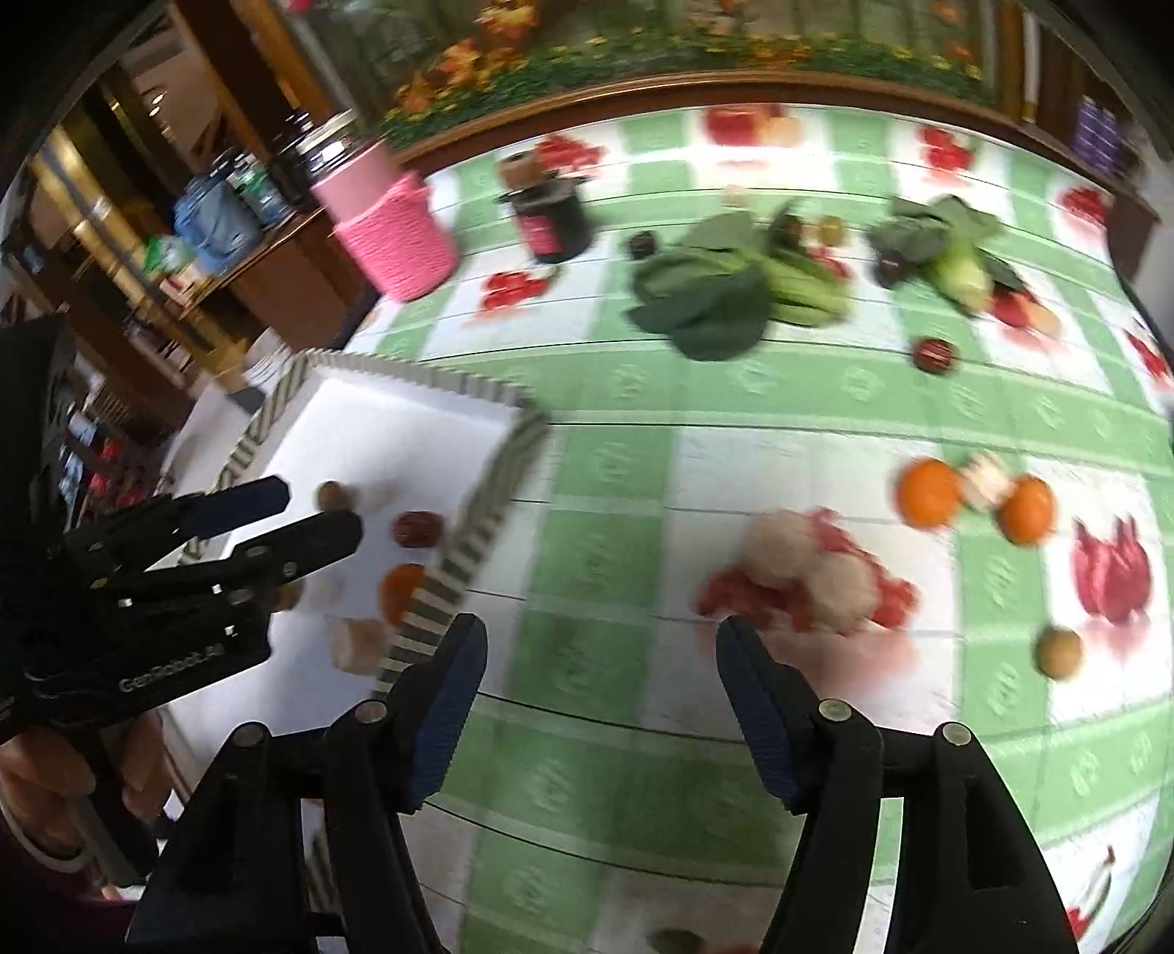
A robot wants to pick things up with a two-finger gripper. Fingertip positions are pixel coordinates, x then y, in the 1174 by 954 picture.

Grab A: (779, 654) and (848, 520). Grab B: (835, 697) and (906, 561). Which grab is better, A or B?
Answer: A

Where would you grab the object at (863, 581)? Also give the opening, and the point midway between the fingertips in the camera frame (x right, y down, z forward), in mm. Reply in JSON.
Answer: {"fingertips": [[776, 626], [839, 528]], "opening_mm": 50, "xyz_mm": [85, 28, 166]}

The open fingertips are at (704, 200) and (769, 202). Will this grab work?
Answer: Yes

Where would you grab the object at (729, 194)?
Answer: [[702, 202], [769, 199]]

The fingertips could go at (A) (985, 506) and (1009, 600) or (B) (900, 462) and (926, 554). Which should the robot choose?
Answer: B

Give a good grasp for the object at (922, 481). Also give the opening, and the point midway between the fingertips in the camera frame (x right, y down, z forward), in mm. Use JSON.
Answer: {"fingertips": [[880, 465], [960, 543]], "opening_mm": 52, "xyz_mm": [142, -1, 162]}

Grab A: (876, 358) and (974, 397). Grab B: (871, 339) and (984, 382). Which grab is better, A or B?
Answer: B

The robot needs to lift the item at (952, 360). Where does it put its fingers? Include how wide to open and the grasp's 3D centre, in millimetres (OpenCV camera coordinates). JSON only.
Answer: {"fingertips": [[899, 370], [958, 356]], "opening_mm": 49, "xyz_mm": [184, -79, 192]}

